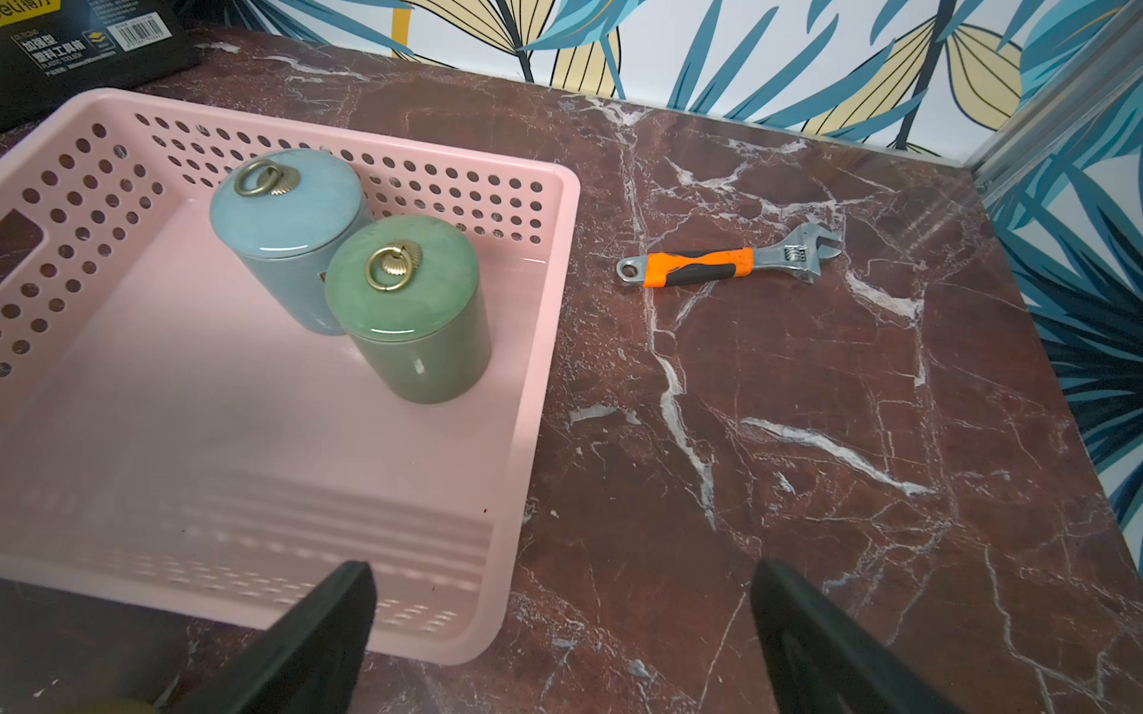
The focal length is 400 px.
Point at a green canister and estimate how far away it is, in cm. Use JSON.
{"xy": [402, 278], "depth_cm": 20.0}
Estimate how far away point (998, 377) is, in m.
0.315
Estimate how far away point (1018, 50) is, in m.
0.381
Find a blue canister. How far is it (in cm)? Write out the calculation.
Pixel: (287, 206)
Opposite edges: (258, 279), (360, 186)
Apparent size = √((360 − 258)² + (279 − 186)²) = 138 px
Physical size ≈ 7.7 cm
Depth = focal length × physical size / apparent size = 400 × 7.7 / 138 = 22.3 cm
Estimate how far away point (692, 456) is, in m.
0.270
